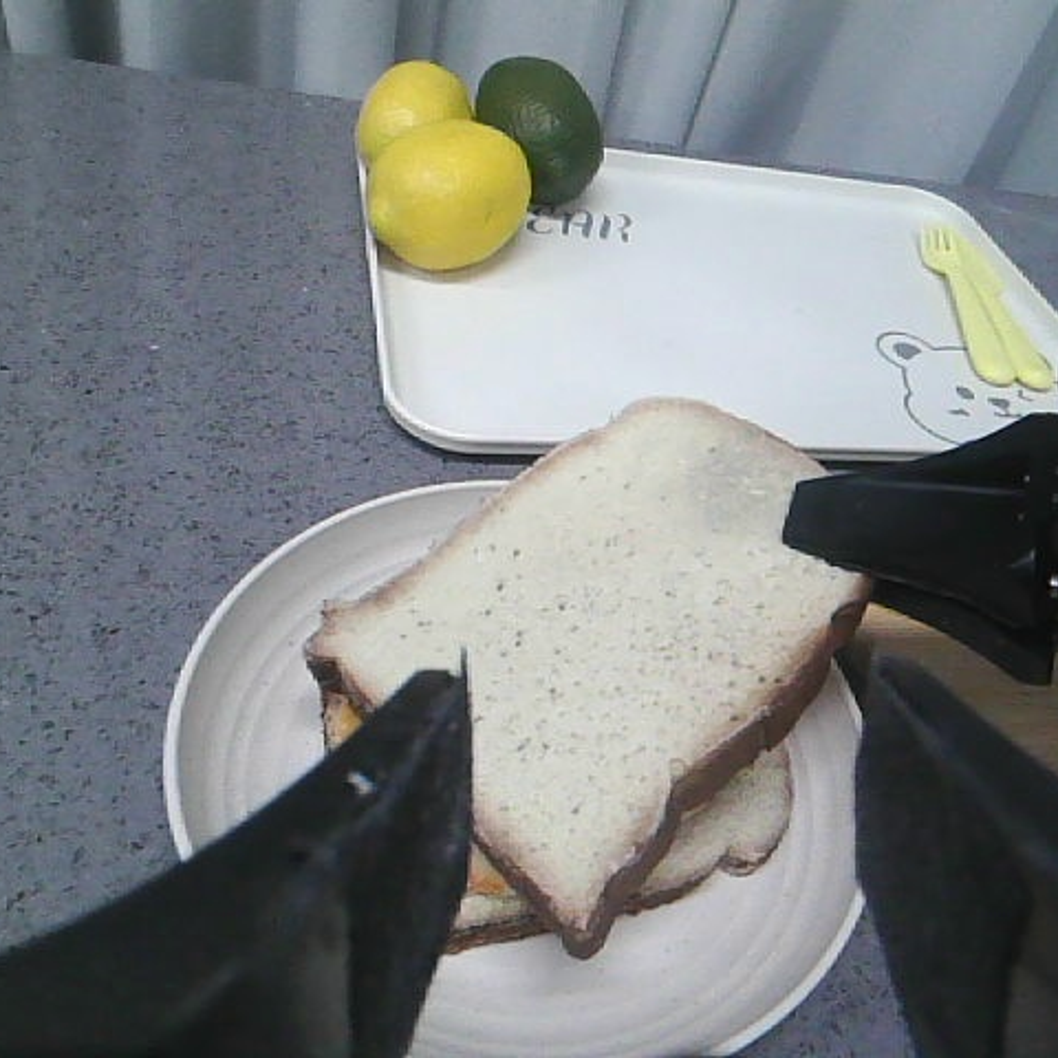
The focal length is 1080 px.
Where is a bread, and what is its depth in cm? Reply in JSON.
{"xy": [631, 611], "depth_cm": 28.4}
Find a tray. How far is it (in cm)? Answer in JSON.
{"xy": [770, 296], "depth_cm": 56.8}
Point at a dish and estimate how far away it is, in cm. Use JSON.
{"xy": [695, 975], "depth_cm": 28.6}
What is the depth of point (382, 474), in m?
0.401
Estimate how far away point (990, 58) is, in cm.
72.4
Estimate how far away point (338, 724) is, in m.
0.293
